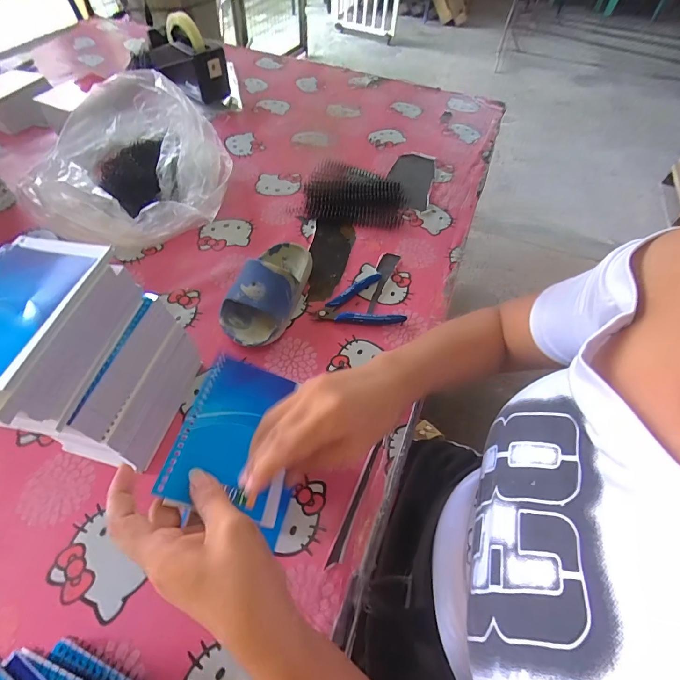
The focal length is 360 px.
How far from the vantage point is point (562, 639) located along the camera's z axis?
16.9 cm

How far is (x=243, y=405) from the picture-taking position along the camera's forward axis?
314 mm

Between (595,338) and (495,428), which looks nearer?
(595,338)

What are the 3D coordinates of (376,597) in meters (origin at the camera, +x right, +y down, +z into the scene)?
(0.041, 0.289, 0.406)

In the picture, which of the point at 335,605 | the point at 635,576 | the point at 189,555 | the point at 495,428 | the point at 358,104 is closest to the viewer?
the point at 635,576

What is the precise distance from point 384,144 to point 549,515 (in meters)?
0.723

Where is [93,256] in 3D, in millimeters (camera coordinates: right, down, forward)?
(-195, -66, 285)

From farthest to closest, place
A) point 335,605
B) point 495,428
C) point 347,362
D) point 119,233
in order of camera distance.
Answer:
1. point 119,233
2. point 347,362
3. point 335,605
4. point 495,428

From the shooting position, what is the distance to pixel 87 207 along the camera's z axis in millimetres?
472

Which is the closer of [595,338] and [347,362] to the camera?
[595,338]

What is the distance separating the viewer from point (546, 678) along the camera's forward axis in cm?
16.6

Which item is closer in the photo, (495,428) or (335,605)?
(495,428)

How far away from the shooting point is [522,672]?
0.174 meters

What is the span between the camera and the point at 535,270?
69.62 inches

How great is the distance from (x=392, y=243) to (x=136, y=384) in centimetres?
40.5

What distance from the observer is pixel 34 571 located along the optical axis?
310 millimetres

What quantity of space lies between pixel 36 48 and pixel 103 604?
1430 mm

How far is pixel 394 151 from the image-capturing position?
731 millimetres

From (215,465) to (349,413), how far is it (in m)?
0.123

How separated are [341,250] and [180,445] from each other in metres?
0.378

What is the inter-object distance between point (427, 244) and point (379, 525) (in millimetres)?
409

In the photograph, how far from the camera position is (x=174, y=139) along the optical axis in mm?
601

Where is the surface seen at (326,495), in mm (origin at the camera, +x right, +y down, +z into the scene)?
(-13, 152, 354)
